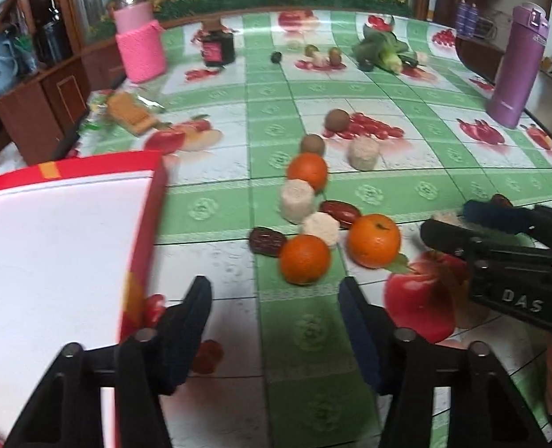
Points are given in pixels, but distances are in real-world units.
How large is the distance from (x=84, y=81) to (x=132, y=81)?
41.32 inches

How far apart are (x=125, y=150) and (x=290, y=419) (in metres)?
0.296

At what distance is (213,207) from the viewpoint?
0.208m

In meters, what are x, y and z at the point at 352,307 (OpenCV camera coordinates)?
(0.029, 0.032, 0.098)

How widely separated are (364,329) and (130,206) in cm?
19.7

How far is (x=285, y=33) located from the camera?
48.1 cm

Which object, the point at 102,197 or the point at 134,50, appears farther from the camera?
the point at 134,50

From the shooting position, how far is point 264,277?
0.555 ft

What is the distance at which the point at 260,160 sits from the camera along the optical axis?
0.789 ft

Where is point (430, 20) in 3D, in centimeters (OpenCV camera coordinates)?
(92.8, -120.3, 108.8)

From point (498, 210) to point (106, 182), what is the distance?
33.1 centimetres

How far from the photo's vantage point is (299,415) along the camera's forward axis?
4.63 inches

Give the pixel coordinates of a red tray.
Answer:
[35, 243]

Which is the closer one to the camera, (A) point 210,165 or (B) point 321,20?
(A) point 210,165

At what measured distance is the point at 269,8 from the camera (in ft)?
3.166

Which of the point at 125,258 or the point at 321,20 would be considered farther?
the point at 321,20

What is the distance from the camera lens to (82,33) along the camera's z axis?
0.838m

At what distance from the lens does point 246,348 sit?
142 mm
